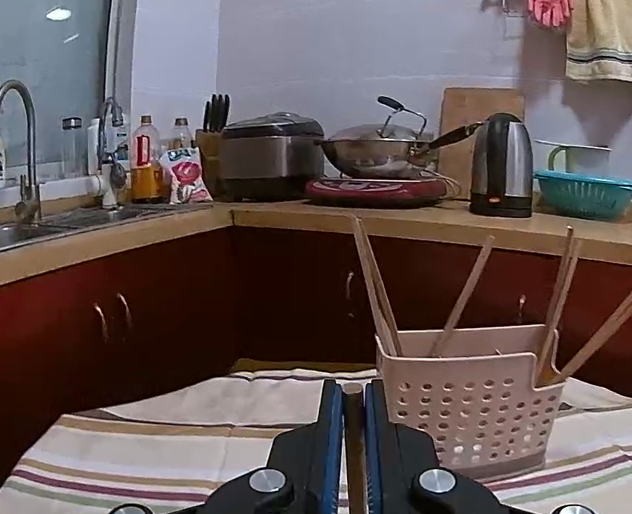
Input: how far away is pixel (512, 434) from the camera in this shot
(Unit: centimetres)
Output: The range from the camera to pixel (512, 434) is 37.0 cm.
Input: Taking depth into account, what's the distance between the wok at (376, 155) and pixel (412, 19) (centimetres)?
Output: Going straight from the wok at (376, 155) to pixel (412, 19) covers 60.9 cm.
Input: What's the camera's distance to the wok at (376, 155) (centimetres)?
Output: The photo places the wok at (376, 155) at a depth of 107.0 cm.
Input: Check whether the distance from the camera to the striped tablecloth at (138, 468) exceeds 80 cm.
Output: no
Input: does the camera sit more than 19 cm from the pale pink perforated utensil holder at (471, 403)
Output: yes
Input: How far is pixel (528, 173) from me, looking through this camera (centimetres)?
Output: The distance between the lens and pixel (528, 173) is 90.3 cm.
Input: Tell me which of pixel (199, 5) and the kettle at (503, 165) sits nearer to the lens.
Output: Between pixel (199, 5) and the kettle at (503, 165), the one closer to the camera is the kettle at (503, 165).
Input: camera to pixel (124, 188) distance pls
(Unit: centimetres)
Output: The distance from the camera to pixel (124, 188) is 127.2 cm.
